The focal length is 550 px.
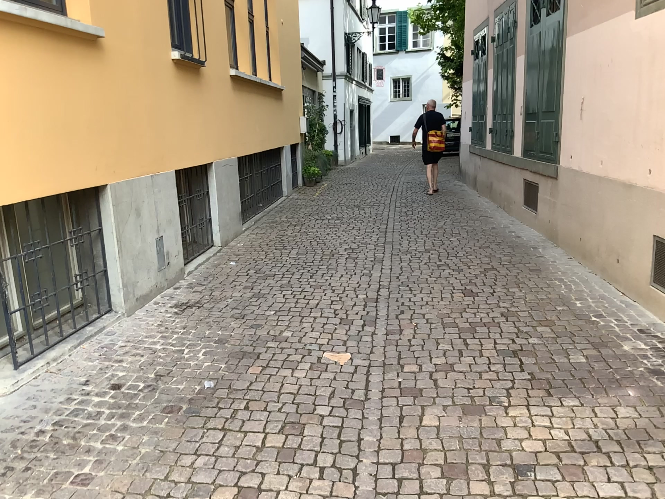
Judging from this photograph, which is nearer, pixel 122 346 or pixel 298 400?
pixel 298 400

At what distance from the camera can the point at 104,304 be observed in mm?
4258

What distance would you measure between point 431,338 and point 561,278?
1.76 m

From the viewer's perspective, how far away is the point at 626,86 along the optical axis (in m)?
4.18

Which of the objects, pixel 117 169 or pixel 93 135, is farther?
pixel 117 169

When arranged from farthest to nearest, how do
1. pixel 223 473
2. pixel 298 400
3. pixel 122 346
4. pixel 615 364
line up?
pixel 122 346 > pixel 615 364 > pixel 298 400 > pixel 223 473

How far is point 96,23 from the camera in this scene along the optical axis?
12.6 ft

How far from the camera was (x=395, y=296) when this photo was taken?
187 inches

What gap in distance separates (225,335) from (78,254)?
120 centimetres

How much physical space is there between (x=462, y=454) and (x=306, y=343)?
5.05 ft

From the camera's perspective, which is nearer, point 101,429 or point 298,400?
point 101,429

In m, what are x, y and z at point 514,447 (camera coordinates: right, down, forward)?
(0.85, 0.90, 2.52)

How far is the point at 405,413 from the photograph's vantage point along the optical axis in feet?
9.48

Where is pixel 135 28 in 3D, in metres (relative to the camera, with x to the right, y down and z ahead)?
(-1.52, -1.75, 4.38)

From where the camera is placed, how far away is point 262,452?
257cm

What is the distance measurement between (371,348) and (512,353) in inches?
35.3

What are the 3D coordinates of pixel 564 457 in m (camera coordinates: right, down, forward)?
(1.04, 0.91, 2.42)

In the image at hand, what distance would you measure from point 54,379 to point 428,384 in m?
2.20

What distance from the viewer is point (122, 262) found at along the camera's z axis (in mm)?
4289

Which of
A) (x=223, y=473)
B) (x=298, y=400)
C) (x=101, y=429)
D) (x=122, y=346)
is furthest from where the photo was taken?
(x=122, y=346)

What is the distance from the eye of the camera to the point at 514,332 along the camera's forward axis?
150 inches

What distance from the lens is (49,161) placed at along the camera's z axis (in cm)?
340

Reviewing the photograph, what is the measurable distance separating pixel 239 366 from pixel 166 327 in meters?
0.91
